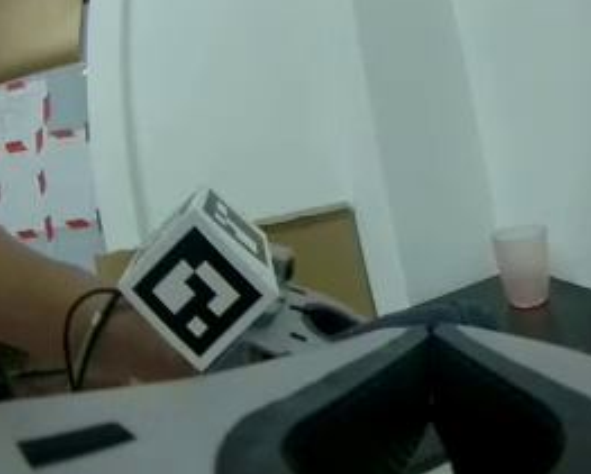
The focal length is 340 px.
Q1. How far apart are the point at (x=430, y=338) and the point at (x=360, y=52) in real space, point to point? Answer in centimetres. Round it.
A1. 54 centimetres

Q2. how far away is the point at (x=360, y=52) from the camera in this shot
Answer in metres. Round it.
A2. 0.51 metres

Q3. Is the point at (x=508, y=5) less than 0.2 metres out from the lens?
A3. No

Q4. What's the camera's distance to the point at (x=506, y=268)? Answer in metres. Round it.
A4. 0.39 metres

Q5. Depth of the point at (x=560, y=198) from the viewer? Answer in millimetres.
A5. 375 millimetres

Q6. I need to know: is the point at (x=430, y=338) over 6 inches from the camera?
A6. No

